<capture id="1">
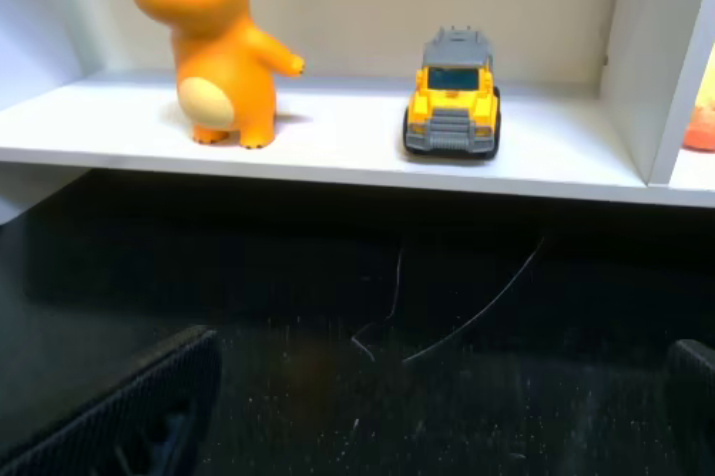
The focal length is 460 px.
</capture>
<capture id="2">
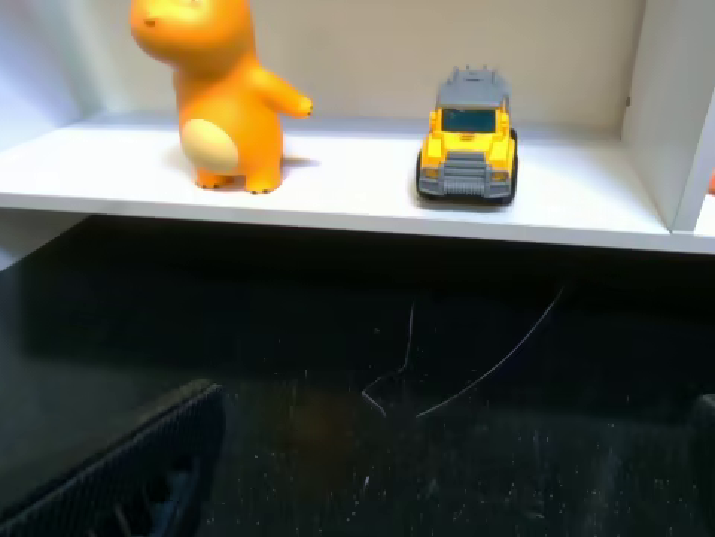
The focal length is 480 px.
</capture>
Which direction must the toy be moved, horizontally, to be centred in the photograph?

left

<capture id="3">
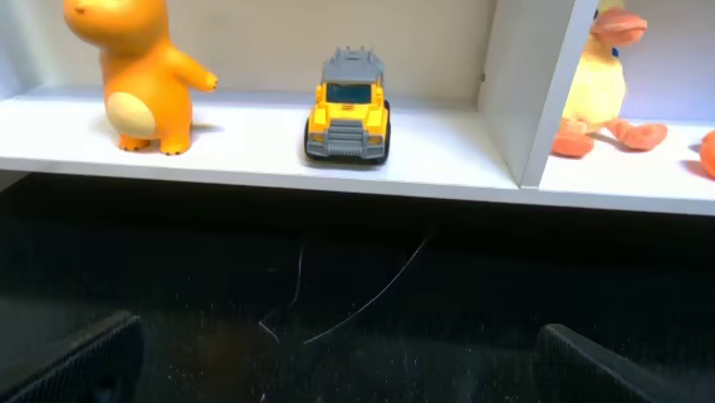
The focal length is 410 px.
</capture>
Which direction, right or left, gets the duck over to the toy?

left

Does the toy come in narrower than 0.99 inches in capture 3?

no

